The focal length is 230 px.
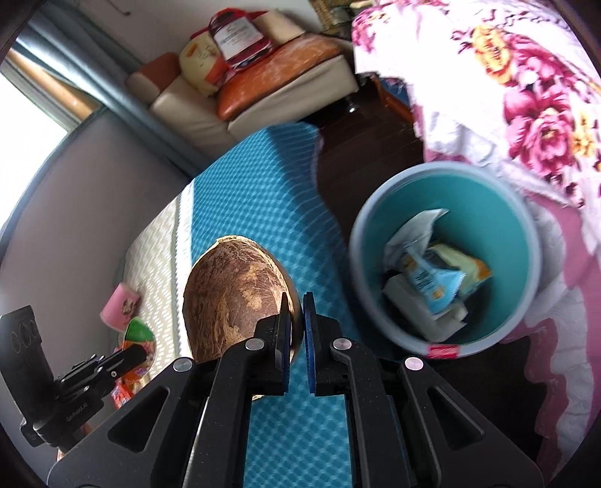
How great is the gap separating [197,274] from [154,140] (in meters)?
1.043

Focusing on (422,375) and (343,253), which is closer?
(422,375)

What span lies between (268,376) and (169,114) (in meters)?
1.100

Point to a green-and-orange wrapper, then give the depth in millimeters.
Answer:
(141, 336), 158 millimeters

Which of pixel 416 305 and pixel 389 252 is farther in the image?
pixel 389 252

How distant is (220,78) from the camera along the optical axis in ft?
3.328

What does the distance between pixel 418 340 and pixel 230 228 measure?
0.273 meters

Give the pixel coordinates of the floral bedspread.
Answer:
[526,94]

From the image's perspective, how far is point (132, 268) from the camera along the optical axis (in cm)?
47.4

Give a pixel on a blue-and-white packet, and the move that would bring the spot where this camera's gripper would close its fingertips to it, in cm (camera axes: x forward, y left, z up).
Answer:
[432,285], offset (13.8, -18.1, -2.2)

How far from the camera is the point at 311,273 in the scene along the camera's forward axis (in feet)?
0.720

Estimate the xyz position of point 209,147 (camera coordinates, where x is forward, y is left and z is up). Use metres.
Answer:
(1.006, 0.426, 0.464)

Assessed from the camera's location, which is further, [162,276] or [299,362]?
[162,276]

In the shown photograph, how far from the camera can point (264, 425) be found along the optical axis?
0.560 ft

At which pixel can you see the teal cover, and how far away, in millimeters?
(263, 195), 308 millimeters

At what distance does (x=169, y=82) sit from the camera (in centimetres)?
83.5

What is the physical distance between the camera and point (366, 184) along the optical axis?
2.861ft

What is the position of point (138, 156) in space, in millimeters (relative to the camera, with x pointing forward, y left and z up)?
(851, 748, 405)

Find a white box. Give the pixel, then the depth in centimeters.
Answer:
[413,304], 28.6 centimeters

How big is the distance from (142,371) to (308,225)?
0.226 meters

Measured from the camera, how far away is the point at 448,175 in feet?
0.821

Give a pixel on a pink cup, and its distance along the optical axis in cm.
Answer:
(122, 306), 34.9 cm

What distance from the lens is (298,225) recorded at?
0.252 metres
